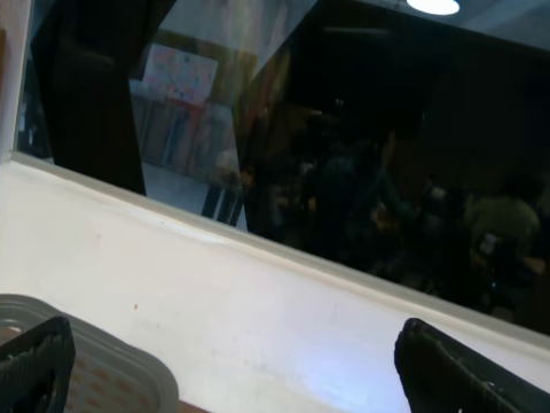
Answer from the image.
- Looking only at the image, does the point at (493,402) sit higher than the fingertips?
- no
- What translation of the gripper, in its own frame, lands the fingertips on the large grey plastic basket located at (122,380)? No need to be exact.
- left 138 mm, then down 325 mm, then forward 249 mm
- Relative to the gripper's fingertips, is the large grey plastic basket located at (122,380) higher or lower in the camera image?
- lower
